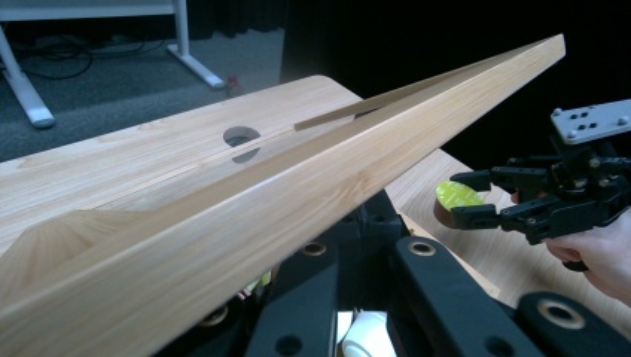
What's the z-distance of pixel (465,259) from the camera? It's roughly 0.361 m from the lens.
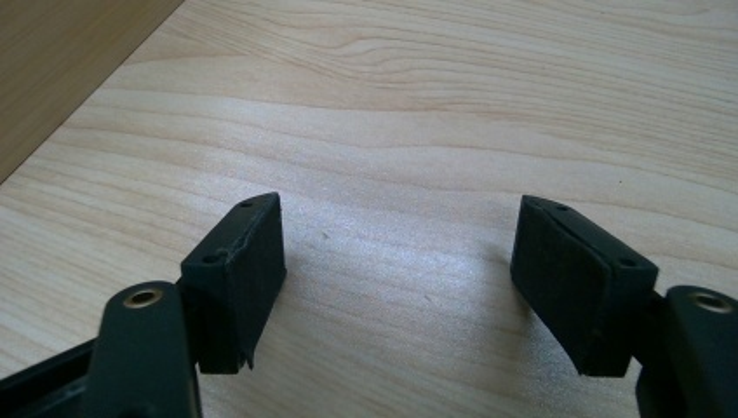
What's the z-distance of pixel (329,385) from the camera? It's roughly 0.091 m from the lens.
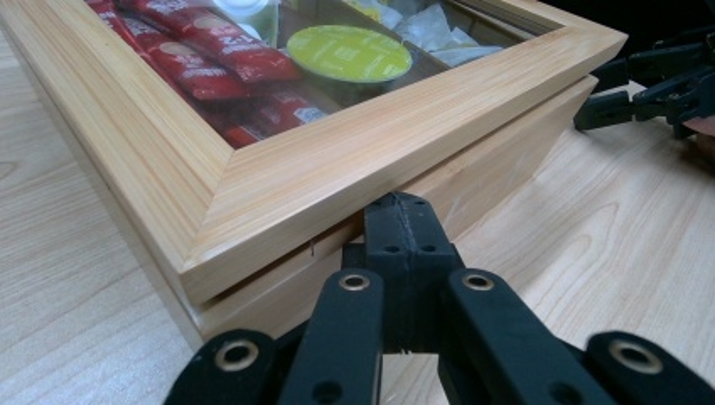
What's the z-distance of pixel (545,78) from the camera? It's roughly 0.146 m from the lens.
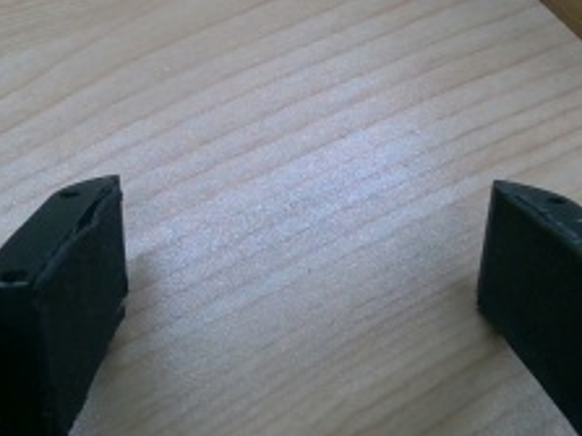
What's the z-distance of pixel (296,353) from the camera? It's roughly 0.102 m from the lens.
